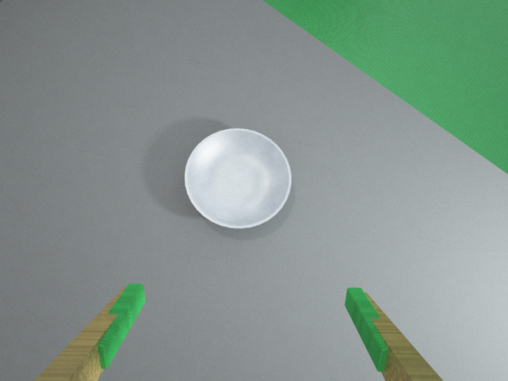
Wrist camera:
Question: Next target the bowl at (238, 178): what gripper-frame move gets the fingertips there?
Answer: left 1 cm, up 0 cm, forward 23 cm

Question: Distance from the end of the fingers to the surface at (10, 87), please.
Answer: approx. 44 cm

Question: How far forward of the tool tip is the surface at (289, 233), along the tool axis?
Answer: approx. 20 cm

Question: sideways move needed to align with the surface at (289, 233)?
Answer: right 5 cm

